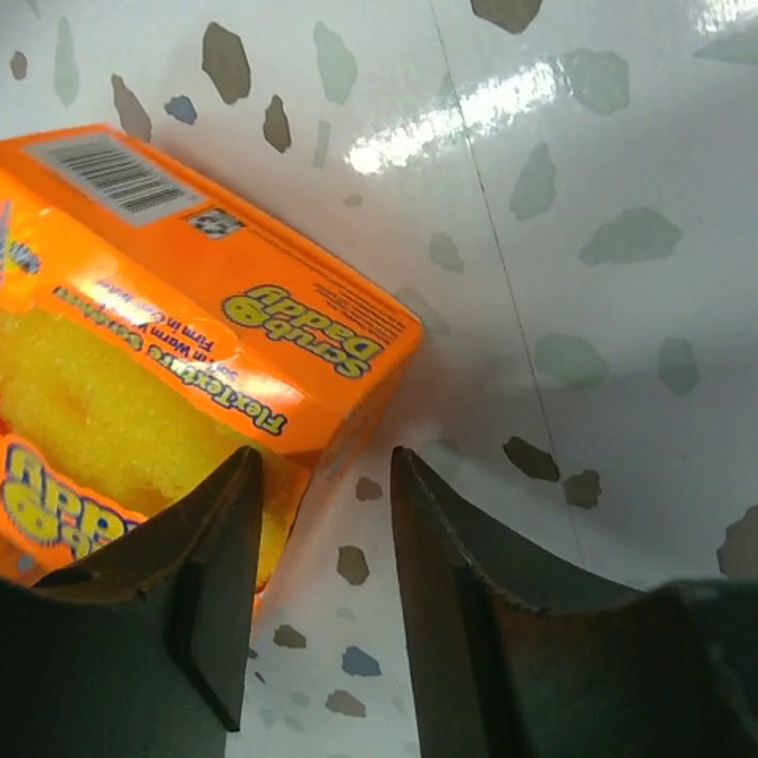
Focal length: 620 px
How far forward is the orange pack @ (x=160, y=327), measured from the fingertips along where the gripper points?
13 millimetres
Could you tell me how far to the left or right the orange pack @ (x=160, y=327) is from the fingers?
35 millimetres left
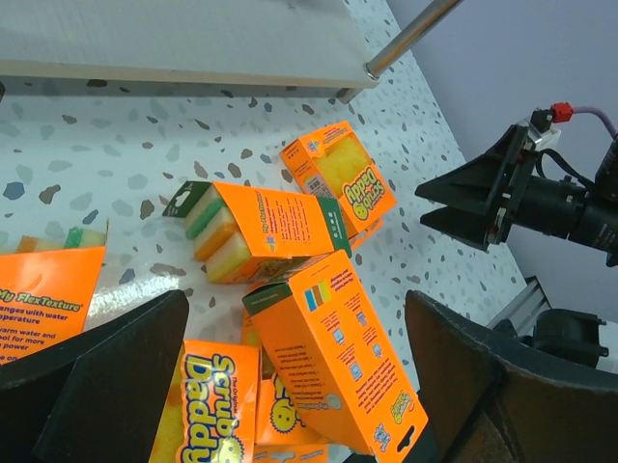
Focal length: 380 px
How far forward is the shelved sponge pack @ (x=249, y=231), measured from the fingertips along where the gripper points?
127 millimetres
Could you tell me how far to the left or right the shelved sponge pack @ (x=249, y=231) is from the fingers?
45 millimetres left
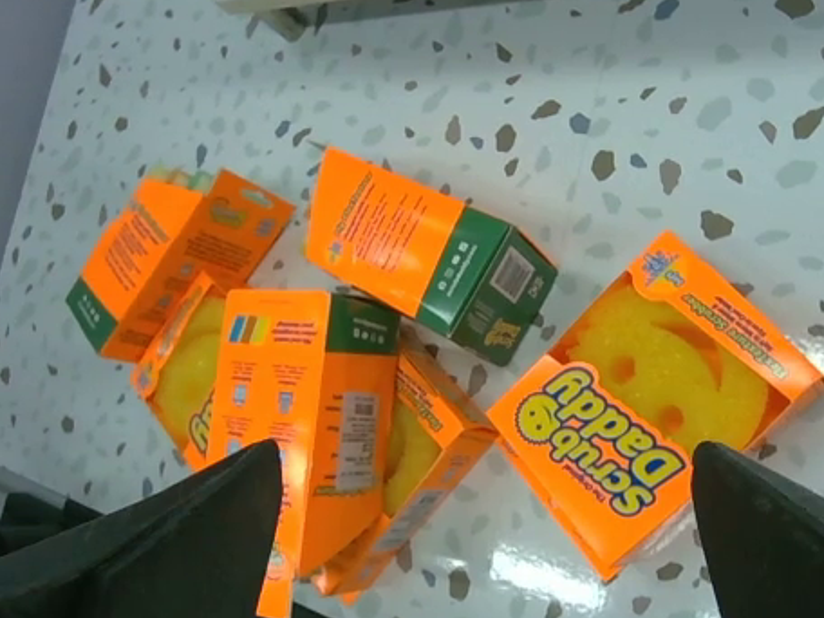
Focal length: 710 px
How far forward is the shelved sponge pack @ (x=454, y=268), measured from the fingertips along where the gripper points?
191 millimetres
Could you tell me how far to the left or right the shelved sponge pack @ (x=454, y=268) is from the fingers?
18 millimetres left
